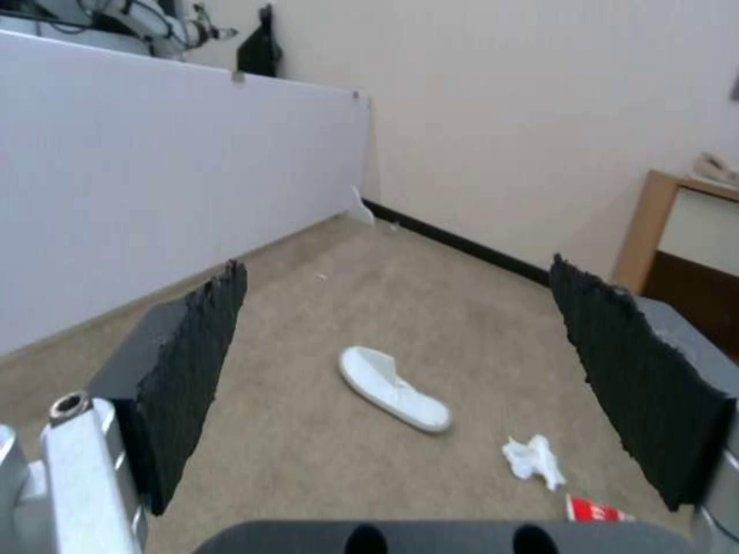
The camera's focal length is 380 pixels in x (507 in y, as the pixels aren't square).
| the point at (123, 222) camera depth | 31 in |
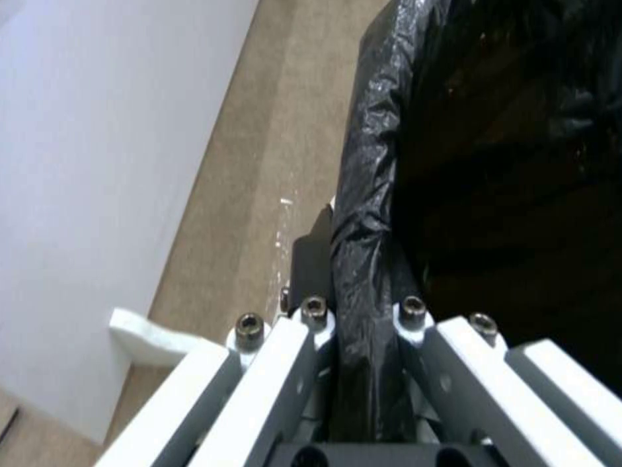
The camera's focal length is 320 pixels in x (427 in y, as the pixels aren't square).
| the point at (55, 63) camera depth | 15 in |
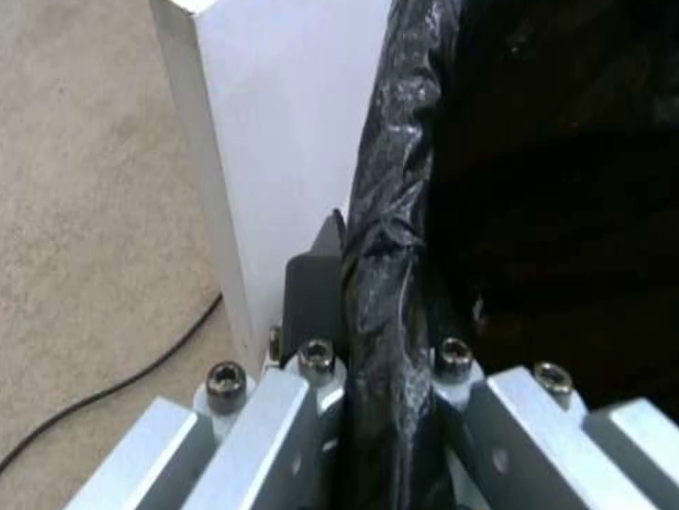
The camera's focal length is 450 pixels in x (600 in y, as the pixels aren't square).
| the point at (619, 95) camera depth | 7 in |
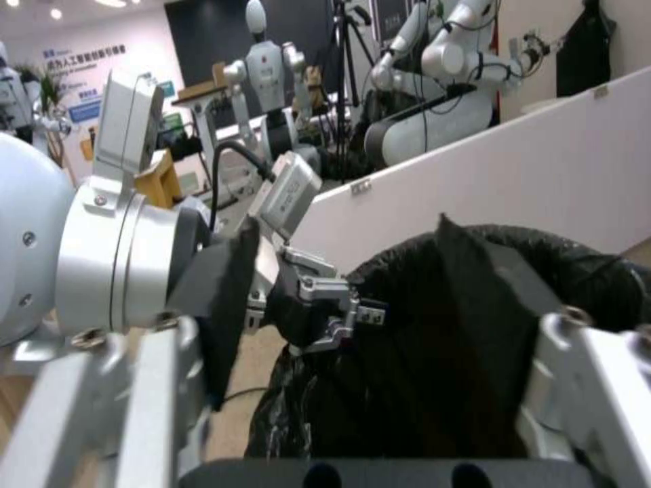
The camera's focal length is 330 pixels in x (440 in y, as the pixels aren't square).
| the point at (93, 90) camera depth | 198 in |
